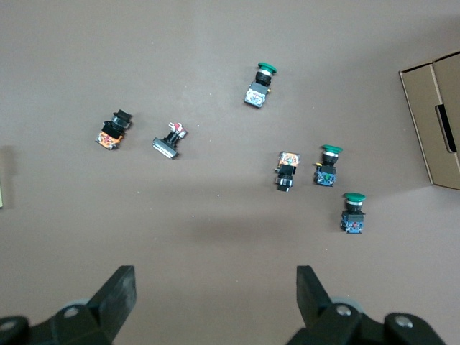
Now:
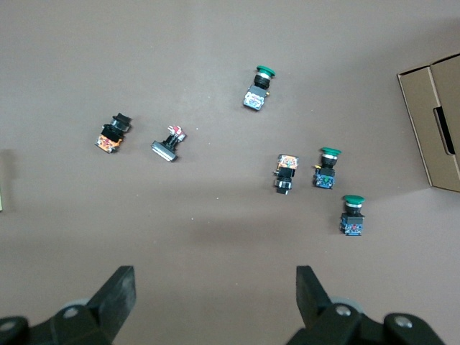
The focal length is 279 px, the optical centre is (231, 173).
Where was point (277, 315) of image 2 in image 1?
[278, 312]
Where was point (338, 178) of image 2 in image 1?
[339, 176]
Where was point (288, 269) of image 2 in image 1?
[288, 267]
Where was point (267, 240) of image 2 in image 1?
[268, 237]
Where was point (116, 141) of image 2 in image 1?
[117, 138]
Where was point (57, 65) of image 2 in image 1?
[57, 61]
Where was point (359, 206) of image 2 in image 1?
[360, 204]
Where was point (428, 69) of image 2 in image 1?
[431, 66]
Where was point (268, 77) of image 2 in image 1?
[269, 74]
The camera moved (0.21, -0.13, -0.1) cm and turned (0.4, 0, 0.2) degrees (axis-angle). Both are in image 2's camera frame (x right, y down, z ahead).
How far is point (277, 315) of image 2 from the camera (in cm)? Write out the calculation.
Match in image 1: (278, 312)
Lens distortion: small
With the camera's turn undone = (278, 312) rotated by (-0.4, 0, -0.2) degrees = (279, 314)
Parallax in x = 279 − 277 = 2 px, too small to triangulate
Depth ≈ 60.5 cm
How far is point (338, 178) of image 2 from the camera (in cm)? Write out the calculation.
Match in image 1: (339, 176)
Lens distortion: small
With the camera's turn undone = (339, 176) rotated by (-0.4, 0, -0.2) degrees = (339, 178)
Parallax in x = 339 − 338 = 1 px, too small to triangulate
Depth ≈ 56.8 cm
